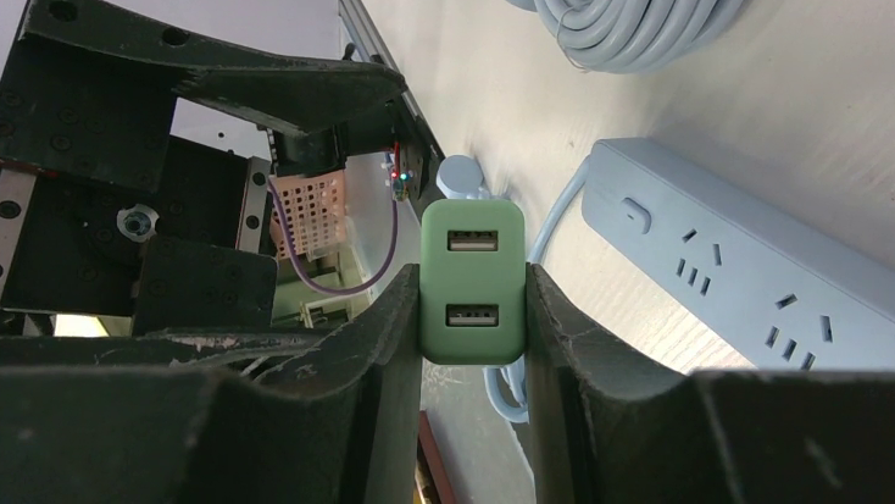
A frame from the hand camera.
[request] Would the left-right distance between the green USB charger plug and the socket strip start shrinking if the green USB charger plug rolled toward the left of the picture?
[reply] no
[request] Numbering the items starting from the image's left edge, which gets number 1, the green USB charger plug or the socket strip?
[reply] the green USB charger plug
